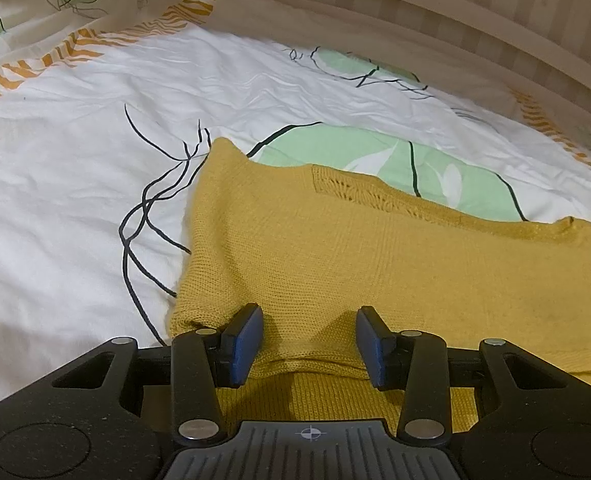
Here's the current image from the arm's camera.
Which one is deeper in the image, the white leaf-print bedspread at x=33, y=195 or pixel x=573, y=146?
pixel x=573, y=146

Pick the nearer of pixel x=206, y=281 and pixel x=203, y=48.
pixel x=206, y=281

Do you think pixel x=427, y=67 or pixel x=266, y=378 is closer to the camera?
pixel x=266, y=378

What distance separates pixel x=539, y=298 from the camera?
approx. 7.3 in

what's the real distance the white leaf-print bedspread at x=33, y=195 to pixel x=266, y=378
approx. 6.1 in

